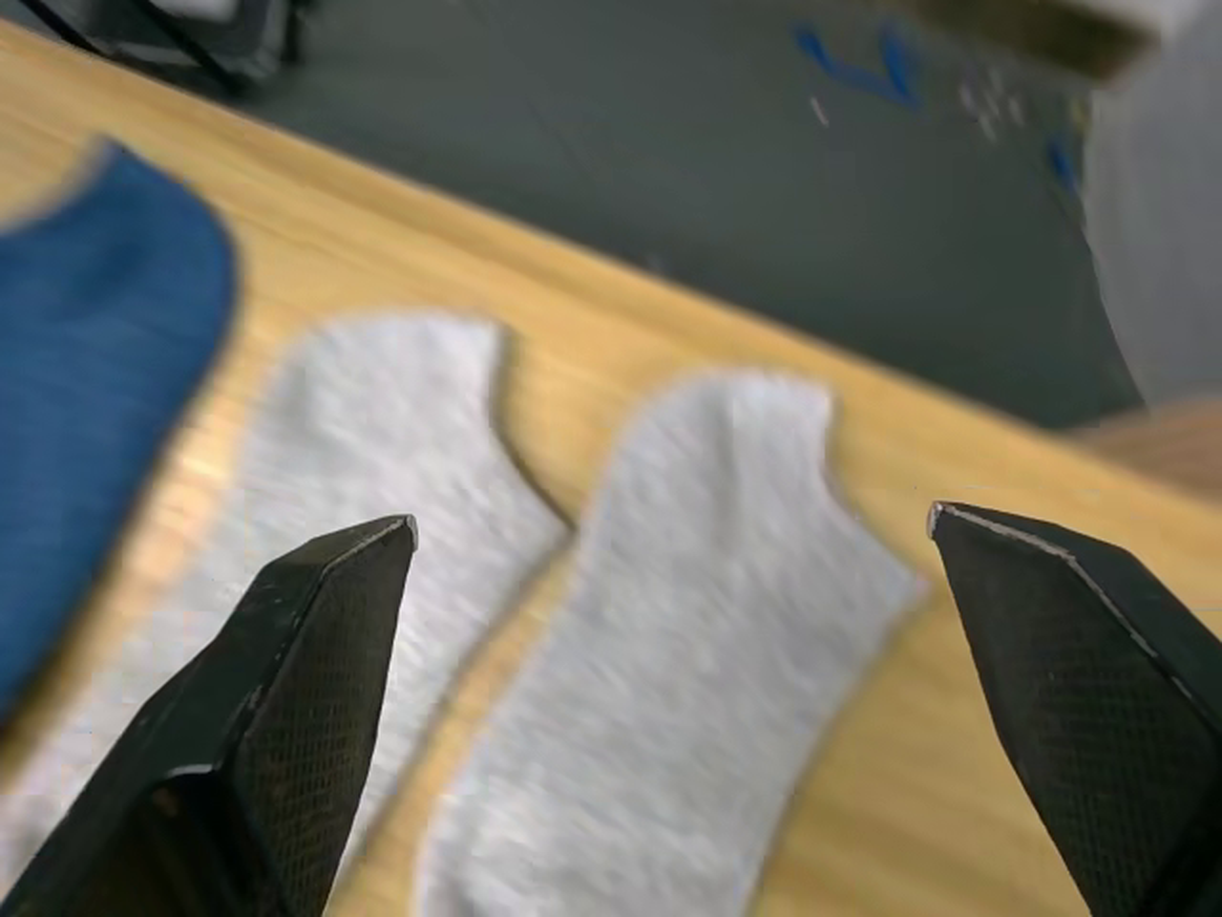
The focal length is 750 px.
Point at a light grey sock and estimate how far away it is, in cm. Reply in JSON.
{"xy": [625, 782], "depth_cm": 20.0}
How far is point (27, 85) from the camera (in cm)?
23.9
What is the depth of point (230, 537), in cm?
21.2
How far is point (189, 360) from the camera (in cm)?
22.3
